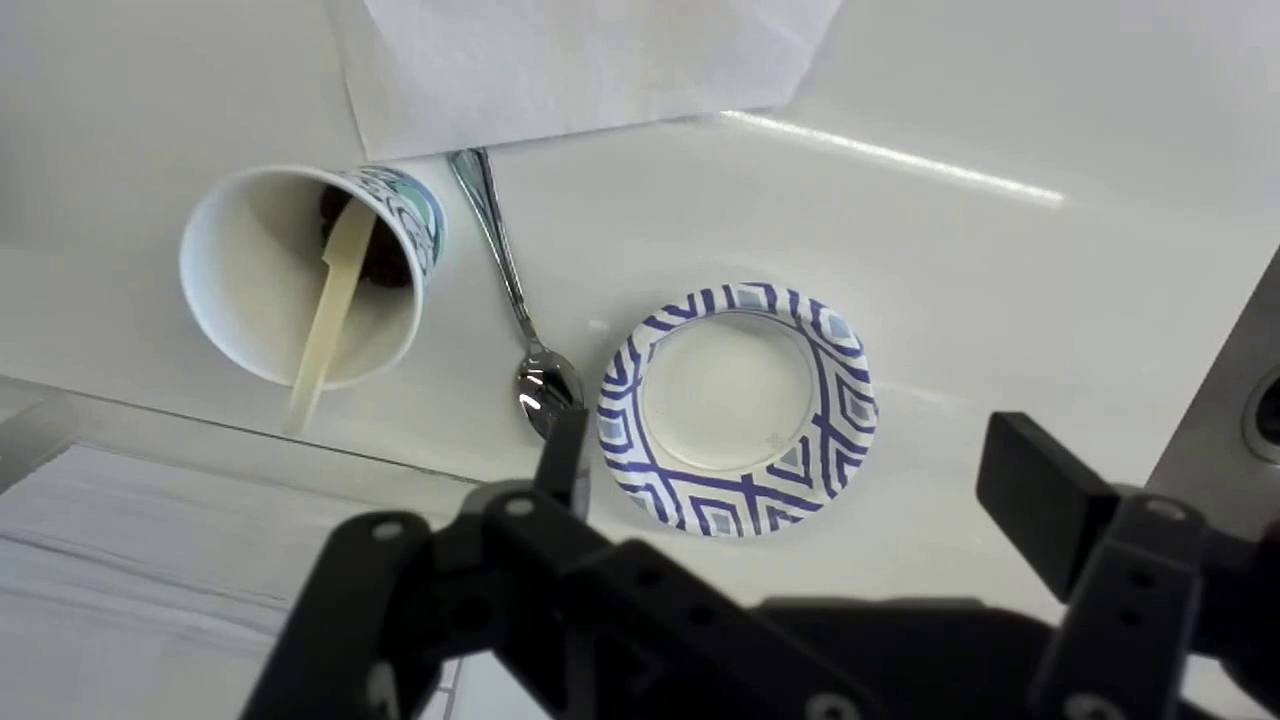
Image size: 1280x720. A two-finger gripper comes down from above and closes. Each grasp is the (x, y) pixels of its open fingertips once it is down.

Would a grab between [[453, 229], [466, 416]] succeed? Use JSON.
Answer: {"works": false, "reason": "finger_hits_object"}

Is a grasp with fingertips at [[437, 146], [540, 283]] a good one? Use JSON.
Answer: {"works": false, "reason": "misses"}

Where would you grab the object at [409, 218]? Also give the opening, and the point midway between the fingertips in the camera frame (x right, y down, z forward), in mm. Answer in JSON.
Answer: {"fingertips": [[279, 397], [393, 396]], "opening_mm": 47, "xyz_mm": [-130, 15, 309]}

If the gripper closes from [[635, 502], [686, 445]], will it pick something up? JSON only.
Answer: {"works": true}

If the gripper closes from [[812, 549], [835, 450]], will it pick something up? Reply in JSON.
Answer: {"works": false, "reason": "finger_hits_object"}

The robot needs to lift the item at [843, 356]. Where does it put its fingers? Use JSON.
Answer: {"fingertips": [[724, 541], [746, 441]]}

